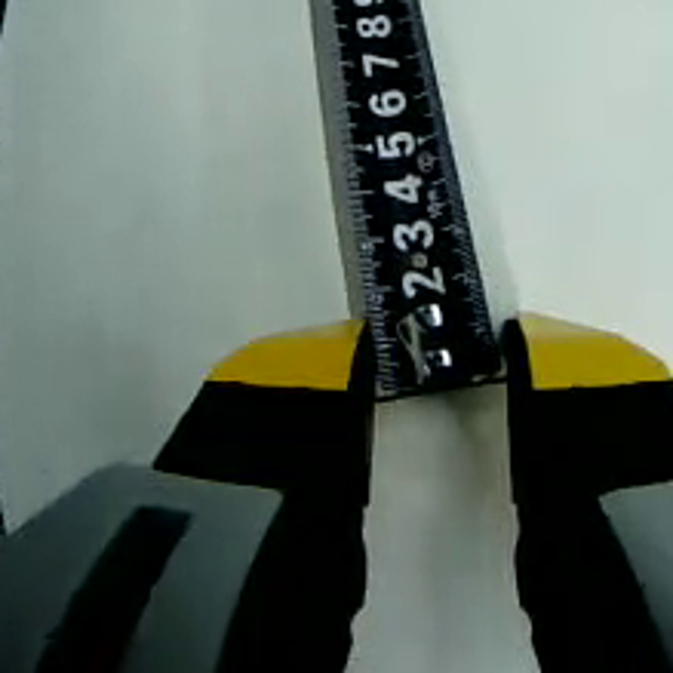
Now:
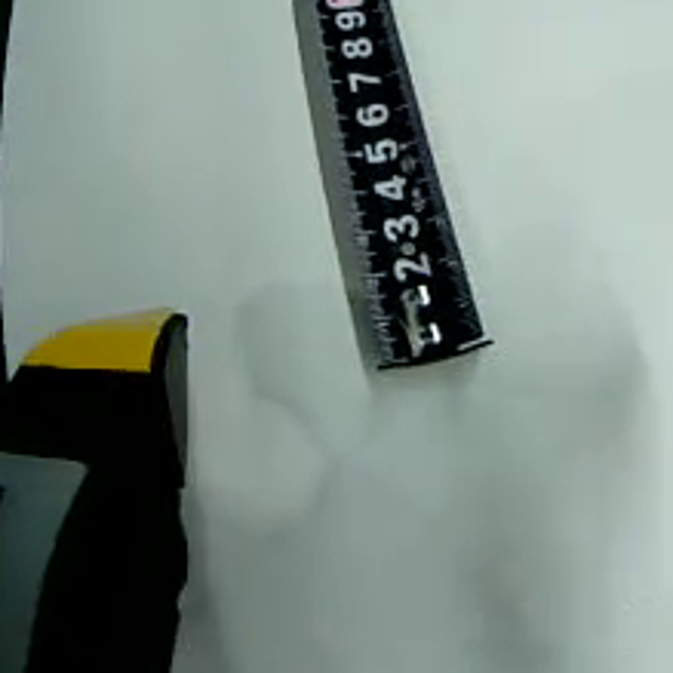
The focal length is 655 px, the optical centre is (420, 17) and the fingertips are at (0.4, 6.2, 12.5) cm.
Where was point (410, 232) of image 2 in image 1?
[423, 240]
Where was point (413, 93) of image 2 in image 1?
[434, 80]
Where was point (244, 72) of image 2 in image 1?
[251, 50]
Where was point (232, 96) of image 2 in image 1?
[236, 77]
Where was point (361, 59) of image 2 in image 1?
[377, 40]
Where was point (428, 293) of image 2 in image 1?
[440, 313]
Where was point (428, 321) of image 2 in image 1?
[437, 346]
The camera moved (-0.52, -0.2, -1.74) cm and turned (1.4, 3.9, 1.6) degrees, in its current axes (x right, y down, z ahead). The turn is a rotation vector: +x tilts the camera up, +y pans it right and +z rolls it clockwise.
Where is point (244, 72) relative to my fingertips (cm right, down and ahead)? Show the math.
Match in image 1: (251, 50)
Lens distortion: small
Without the rotation = (251, 50) rotated by (-1.4, -3.9, -1.6) degrees = (203, 72)
Shift in x = 203 - 244 = -41 px
Pixels from centre = 203 - 420 = -217 px
Depth = (focal length * move right - pixels from centre * move ahead) / shift = (655 * (-0.52) - (-217) * (-1.74)) / (-41) = (-340.6 - 377.58) / (-41) = -718.18 / (-41) = 17.5 cm
Right of the camera ~ -4.9 cm
Down from the camera ~ 1.5 cm
From the fingertips = (right, down, depth) - fingertips = (-4.9, 1.5, 17.5) - (0.4, 6.2, 12.5) = (-5.3, -4.7, 5.0) cm
Is that point where the fingertips would close? no
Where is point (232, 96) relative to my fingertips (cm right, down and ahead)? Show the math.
Match in image 1: (236, 77)
Lens distortion: small
Without the rotation = (236, 77) rotated by (-1.4, -3.9, -1.6) degrees = (188, 101)
Shift in x = 188 - 232 = -44 px
Pixels from centre = 188 - 420 = -232 px
Depth = (focal length * move right - pixels from centre * move ahead) / shift = (655 * (-0.52) - (-232) * (-1.74)) / (-44) = (-340.6 - 403.68) / (-44) = -744.28 / (-44) = 16.9 cm
Right of the camera ~ -5.0 cm
Down from the camera ~ 2.1 cm
From the fingertips = (right, down, depth) - fingertips = (-5.0, 2.1, 16.9) - (0.4, 6.2, 12.5) = (-5.4, -4.1, 4.4) cm
Is that point where the fingertips would close? no
